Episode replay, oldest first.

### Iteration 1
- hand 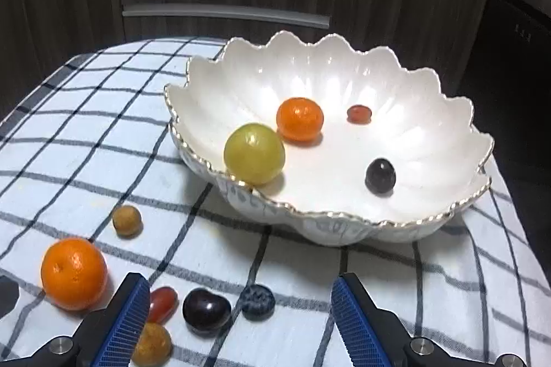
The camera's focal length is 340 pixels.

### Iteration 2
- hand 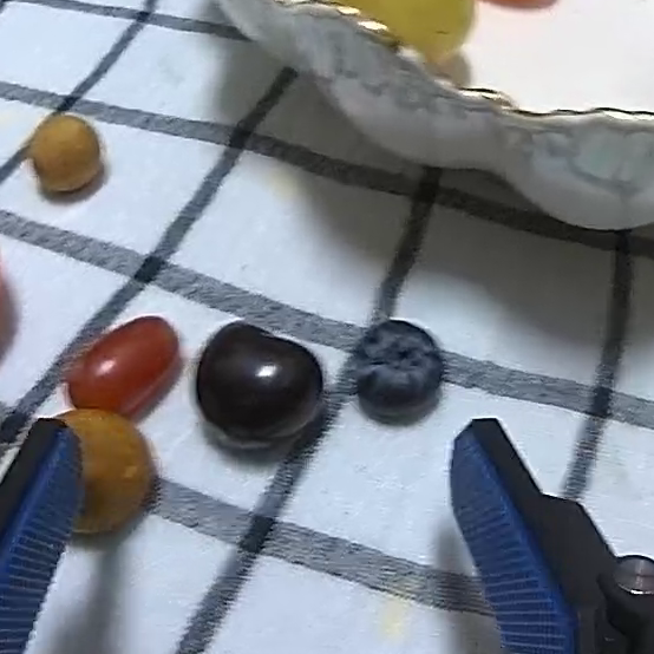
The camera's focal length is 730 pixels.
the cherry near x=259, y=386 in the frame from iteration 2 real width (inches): 1.0
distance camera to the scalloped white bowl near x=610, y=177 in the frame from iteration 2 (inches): 5.4
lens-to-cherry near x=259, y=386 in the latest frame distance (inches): 5.8
